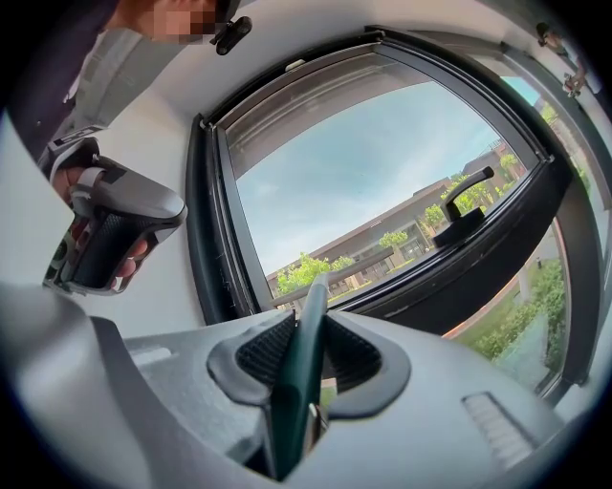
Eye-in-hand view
> what is distance of point [315, 175] to the camera
(1) 62 cm
(2) 104 cm
(3) 37 cm
(4) 176 cm
3
> What's the depth of point [199, 186] in this frame?
(1) 64 cm
(2) 15 cm
(3) 132 cm
(4) 31 cm
4
> Which one is closer to the lens, point [295, 107] or point [349, 340], in this image?
(1) point [295, 107]
(2) point [349, 340]
2
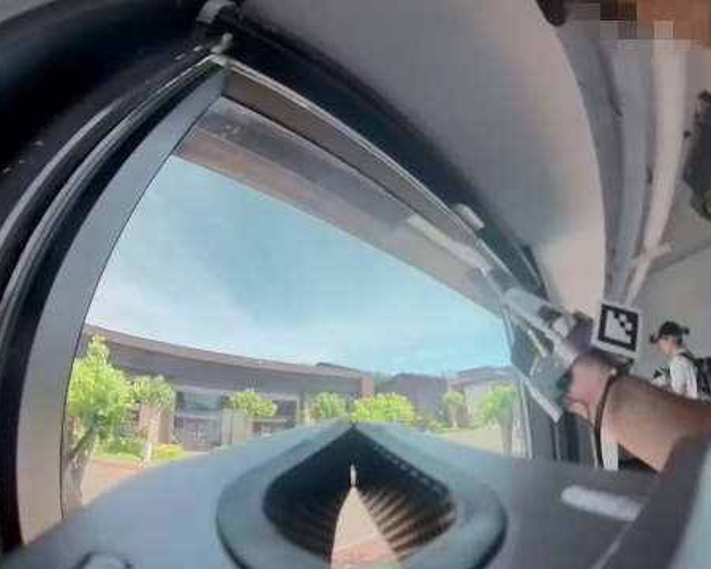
> what is distance of point [552, 237] to the camera
(1) 99 cm
(2) 166 cm
(3) 60 cm
(4) 277 cm
3
> What's the depth of point [310, 484] in this frame?
(1) 11 cm
(2) 4 cm
(3) 7 cm
3
> Which one is closer to the lens, point [252, 516] or point [323, 459], in this image?
(1) point [323, 459]
(2) point [252, 516]
2
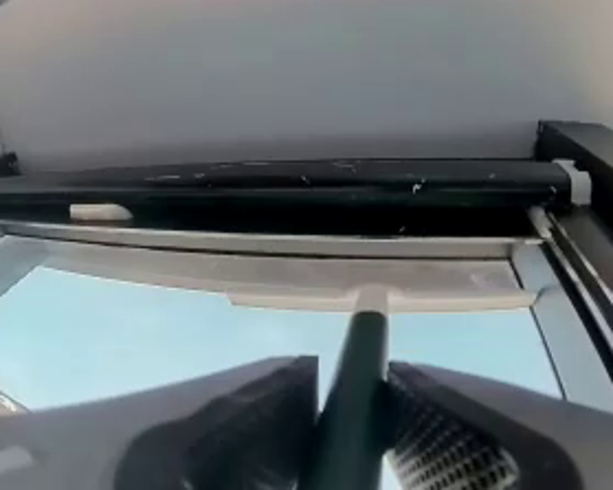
> what is distance of point [427, 130] to the camera
(1) 49 cm
(2) 32 cm
(3) 75 cm
2
> What's the depth of point [97, 161] in this frame?
(1) 100 cm
(2) 219 cm
(3) 21 cm
(4) 46 cm
4
> Which one is closer to the lens, point [368, 203] or point [227, 93], in this image?
(1) point [227, 93]
(2) point [368, 203]
2
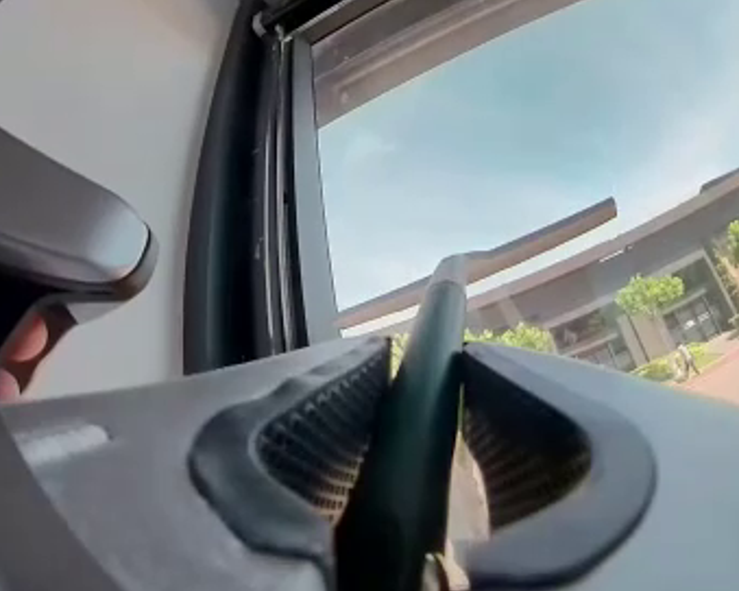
> what is distance of point [112, 125] to the camera
(1) 40 cm
(2) 24 cm
2
> What's the depth of point [299, 413] in this frame?
(1) 1 cm
(2) 4 cm
(3) 2 cm
(4) 8 cm
4
> Which one is closer to the lens, point [537, 413] or point [258, 105], in this image?
(1) point [258, 105]
(2) point [537, 413]
2
